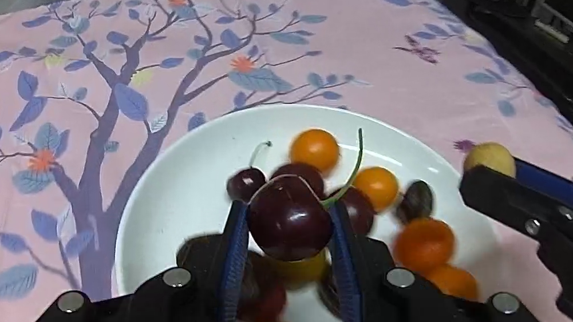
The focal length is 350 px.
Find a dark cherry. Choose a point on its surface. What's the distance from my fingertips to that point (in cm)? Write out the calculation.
Where the fingertips would meet: pixel (286, 217), depth ≈ 13.1 cm
Dark cherry: pixel (291, 227), depth ≈ 10.5 cm
Forward = object depth − fingertip depth = 10.5 − 13.1 = -2.6 cm
Right of the fingertips ≈ 0.2 cm
Down from the fingertips ≈ -0.3 cm
Straight-line distance = √(forward² + right² + down²) = √((-2.6)² + 0.2² + (-0.3)²) = 2.6 cm
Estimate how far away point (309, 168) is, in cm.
23.7
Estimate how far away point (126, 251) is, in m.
0.179
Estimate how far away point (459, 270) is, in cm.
18.0
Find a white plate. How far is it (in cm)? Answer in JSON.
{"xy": [178, 173], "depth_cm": 23.9}
